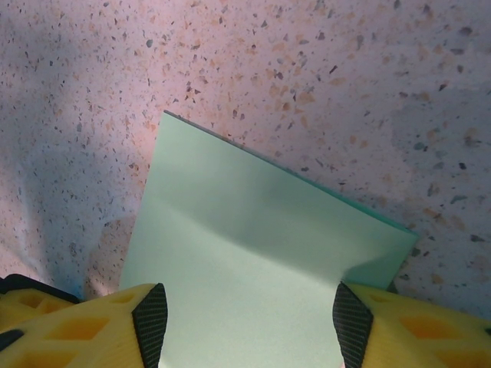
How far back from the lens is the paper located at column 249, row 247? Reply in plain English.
About 4.2 in from the camera.
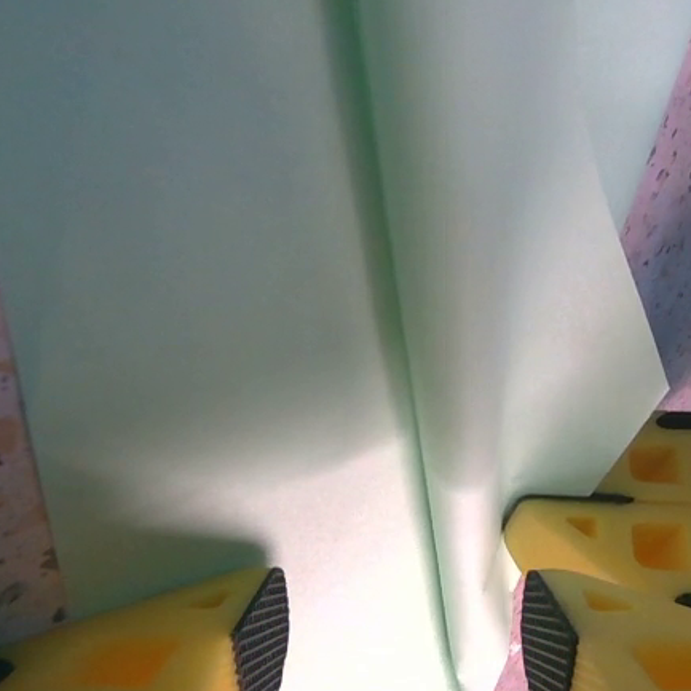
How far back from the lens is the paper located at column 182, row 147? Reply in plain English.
About 2.2 in from the camera.
